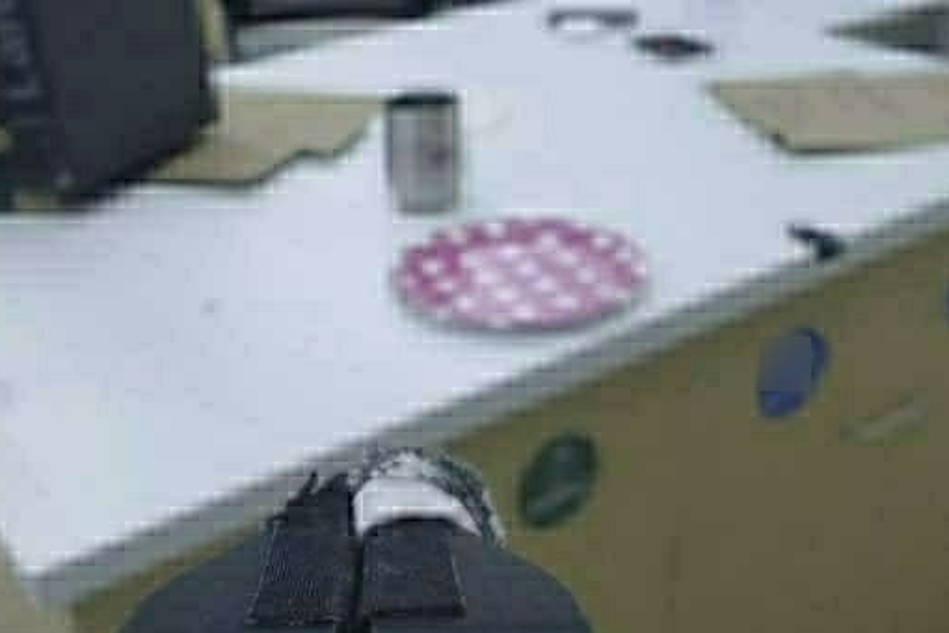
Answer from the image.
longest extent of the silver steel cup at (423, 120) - 12.2 centimetres.
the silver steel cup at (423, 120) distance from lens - 112.5 centimetres.
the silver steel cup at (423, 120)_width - 7.0 centimetres.
